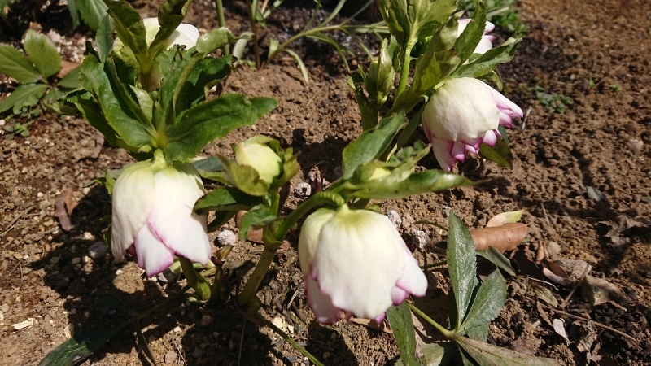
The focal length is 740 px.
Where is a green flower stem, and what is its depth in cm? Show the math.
Pixel: (279, 240)
Endpoints: (238, 304), (322, 192)
Apparent span = √((322 − 238)² + (304 − 192)²) = 140 px
True span ≈ 7.0 cm
Distance = focal length × true span / apparent span = 740 × 7.0 / 140 = 37.0 cm
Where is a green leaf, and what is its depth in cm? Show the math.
Pixel: (410, 185)
Endpoints: (350, 193), (470, 181)
Apparent span = √((470 − 350)² + (193 − 181)²) = 121 px
True span ≈ 5.3 cm
Distance = focal length × true span / apparent span = 740 × 5.3 / 121 = 32.4 cm
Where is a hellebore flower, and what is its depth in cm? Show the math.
Pixel: (356, 264)
Endpoints: (300, 235), (422, 295)
Apparent span = √((422 − 300)² + (295 − 235)²) = 136 px
True span ≈ 5.9 cm
Distance = focal length × true span / apparent span = 740 × 5.9 / 136 = 32.1 cm
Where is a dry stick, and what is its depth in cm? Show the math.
Pixel: (589, 320)
Endpoints: (540, 304), (636, 339)
Apparent span = √((636 − 540)² + (339 − 304)²) = 102 px
True span ≈ 6.7 cm
Distance = focal length × true span / apparent span = 740 × 6.7 / 102 = 48.6 cm
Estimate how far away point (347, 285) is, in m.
0.319
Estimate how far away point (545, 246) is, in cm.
53.2
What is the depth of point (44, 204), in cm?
52.1
